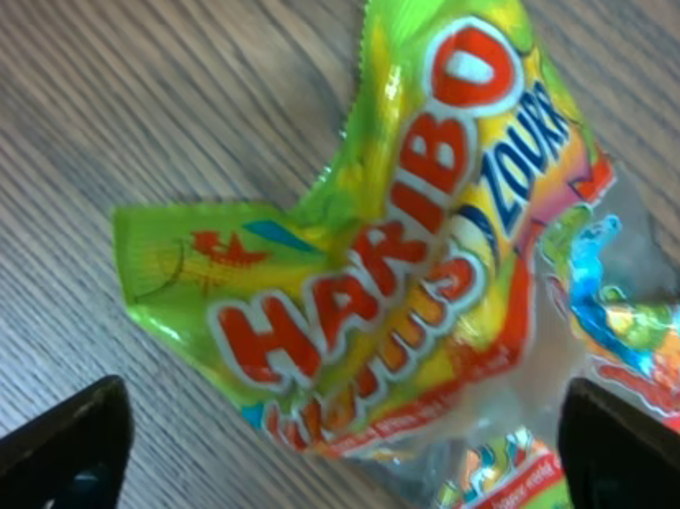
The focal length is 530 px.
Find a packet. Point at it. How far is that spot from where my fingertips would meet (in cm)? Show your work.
Where the fingertips would meet: at (341, 407), depth ≈ 9.5 cm
Packet: at (392, 313), depth ≈ 11.5 cm
Ahead = object depth − fingertip depth = 11.5 − 9.5 = 2.0 cm
Right of the fingertips ≈ 1.1 cm
Down from the fingertips ≈ -1.3 cm
Straight-line distance = √(ahead² + right² + down²) = √(2.0² + 1.1² + (-1.3)²) = 2.6 cm
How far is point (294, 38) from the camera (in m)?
0.157
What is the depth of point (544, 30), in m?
0.162
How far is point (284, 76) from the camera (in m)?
0.158
